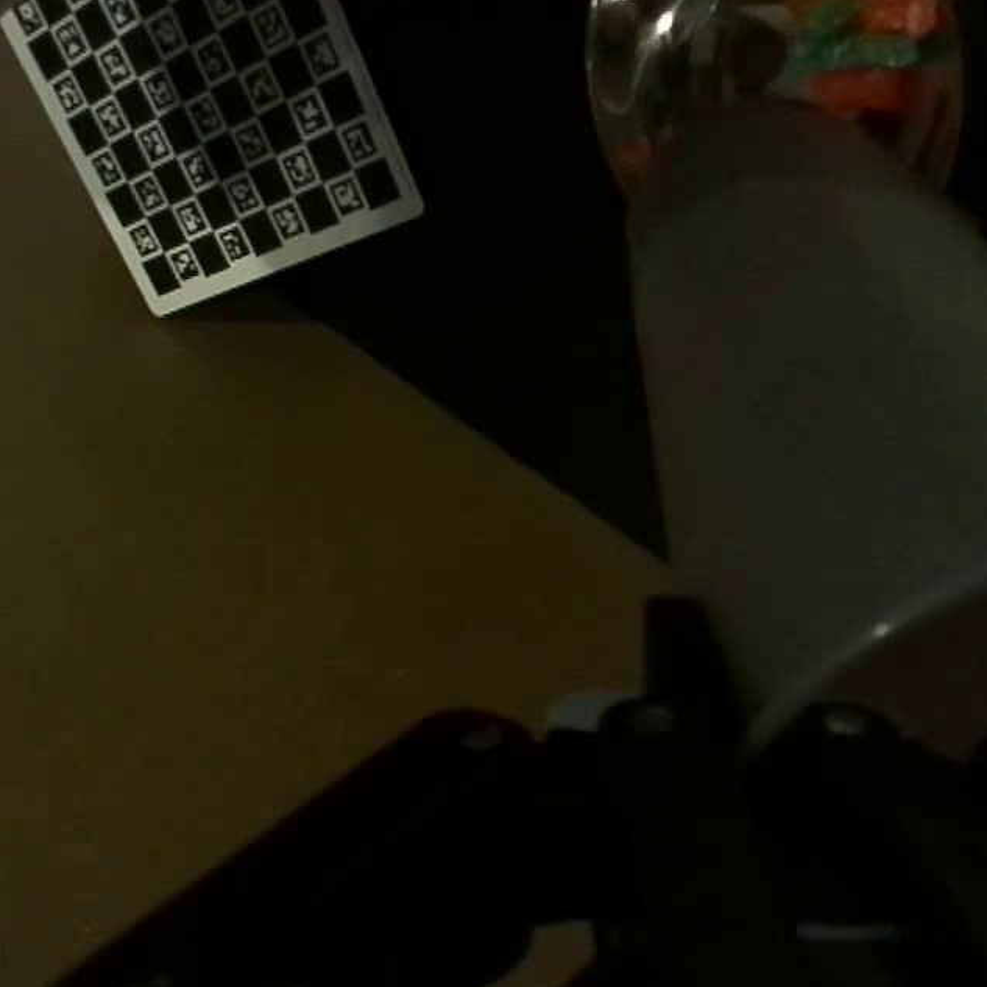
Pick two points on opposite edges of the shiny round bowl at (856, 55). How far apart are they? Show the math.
Physical span ≈ 11.0 cm
Edges: (591, 95), (962, 95)
Span in the image = 962 − 591 = 371 px
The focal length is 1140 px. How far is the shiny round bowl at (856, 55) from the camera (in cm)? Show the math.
Depth = focal length × physical span ÷ span in the image = 1140 × 11.0 ÷ 371 = 33.8 cm
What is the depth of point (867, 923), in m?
0.101
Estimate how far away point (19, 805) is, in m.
0.447
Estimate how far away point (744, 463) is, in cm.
16.0
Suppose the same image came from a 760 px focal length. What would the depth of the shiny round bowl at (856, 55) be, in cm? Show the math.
Depth = focal length × physical span ÷ span in the image = 760 × 11.0 ÷ 371 = 22.5 cm
